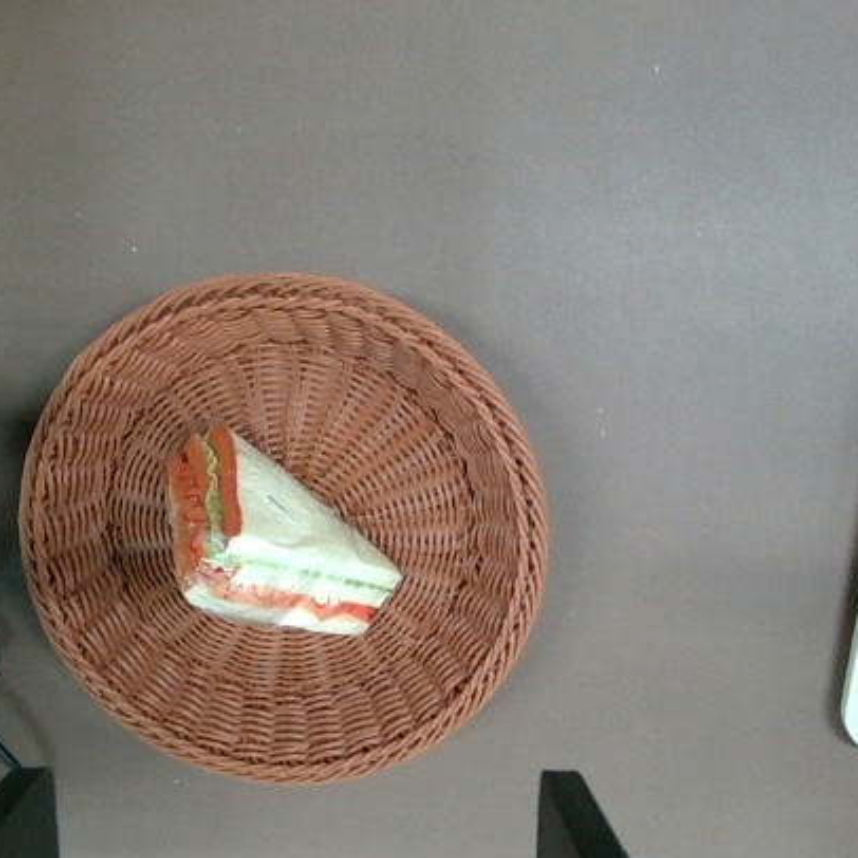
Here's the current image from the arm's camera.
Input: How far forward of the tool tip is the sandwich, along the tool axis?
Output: Close to 8.8 inches.
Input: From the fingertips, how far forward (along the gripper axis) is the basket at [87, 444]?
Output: 12.3 inches in the pointing direction.
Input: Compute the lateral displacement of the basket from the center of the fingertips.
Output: 5.6 inches to the left or so.
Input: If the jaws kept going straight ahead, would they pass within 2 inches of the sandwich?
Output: Yes.
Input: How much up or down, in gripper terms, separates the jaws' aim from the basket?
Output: Go 1.7 inches up.
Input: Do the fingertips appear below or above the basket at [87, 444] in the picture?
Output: The fingertips appear below the basket at [87, 444] in the picture.
